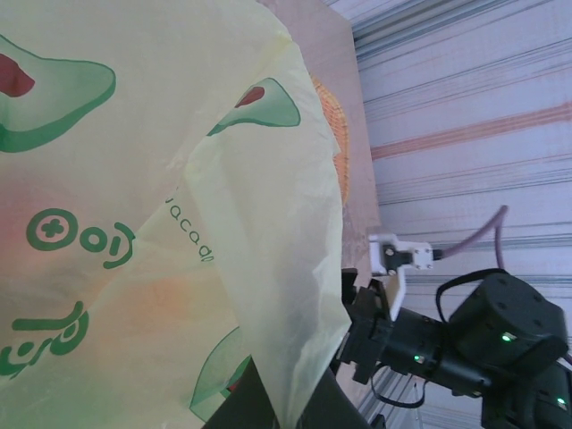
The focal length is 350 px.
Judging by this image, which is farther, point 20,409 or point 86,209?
point 86,209

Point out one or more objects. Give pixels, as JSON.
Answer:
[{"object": "film", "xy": [179, 179]}]

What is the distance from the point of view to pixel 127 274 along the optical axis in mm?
270

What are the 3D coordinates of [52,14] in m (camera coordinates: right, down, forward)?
(-0.169, -0.145, 0.253)

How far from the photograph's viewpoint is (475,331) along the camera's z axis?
11.28 inches

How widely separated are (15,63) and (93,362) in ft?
0.677

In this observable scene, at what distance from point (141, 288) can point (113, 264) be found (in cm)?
2.9

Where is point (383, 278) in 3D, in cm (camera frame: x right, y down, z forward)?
(9.7, 6.3, 33.2)

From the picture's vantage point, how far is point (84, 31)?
27.0 centimetres

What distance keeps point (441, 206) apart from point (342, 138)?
0.951ft

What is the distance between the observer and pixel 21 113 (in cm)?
23.7

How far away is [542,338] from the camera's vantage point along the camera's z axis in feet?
0.852

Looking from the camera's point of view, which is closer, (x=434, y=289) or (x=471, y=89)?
(x=471, y=89)

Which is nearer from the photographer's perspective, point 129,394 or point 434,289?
point 129,394

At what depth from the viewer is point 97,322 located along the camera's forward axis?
0.250 metres

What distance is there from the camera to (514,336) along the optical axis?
0.265 metres

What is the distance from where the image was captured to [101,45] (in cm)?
27.9
